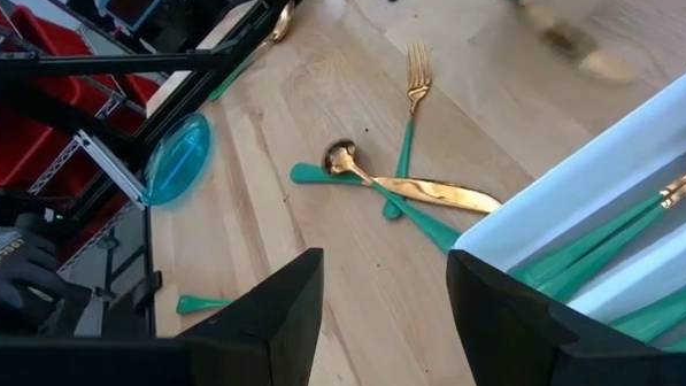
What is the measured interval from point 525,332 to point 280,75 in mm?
500

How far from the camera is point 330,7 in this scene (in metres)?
0.512

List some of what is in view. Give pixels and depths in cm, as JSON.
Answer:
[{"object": "white tray", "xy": [626, 161], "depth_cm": 20.5}]

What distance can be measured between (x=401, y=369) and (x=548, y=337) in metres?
0.222

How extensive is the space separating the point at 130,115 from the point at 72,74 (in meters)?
1.096

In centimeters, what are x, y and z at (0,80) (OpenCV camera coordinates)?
(-45.3, -14.8, 50.1)

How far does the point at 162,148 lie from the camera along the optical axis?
61.1 centimetres

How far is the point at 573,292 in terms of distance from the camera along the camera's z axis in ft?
0.701

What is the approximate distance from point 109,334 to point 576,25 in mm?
2519

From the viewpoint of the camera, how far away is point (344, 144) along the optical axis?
37.5 centimetres

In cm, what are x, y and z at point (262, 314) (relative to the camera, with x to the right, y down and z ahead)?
(-1.4, 2.1, 6.5)

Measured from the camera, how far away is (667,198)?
202mm

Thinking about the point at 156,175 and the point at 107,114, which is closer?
the point at 156,175

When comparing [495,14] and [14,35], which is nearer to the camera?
[495,14]

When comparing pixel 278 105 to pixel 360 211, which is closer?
pixel 360 211

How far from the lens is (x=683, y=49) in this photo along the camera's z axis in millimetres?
234

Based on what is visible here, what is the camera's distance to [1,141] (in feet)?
4.851

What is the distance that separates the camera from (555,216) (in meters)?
0.220
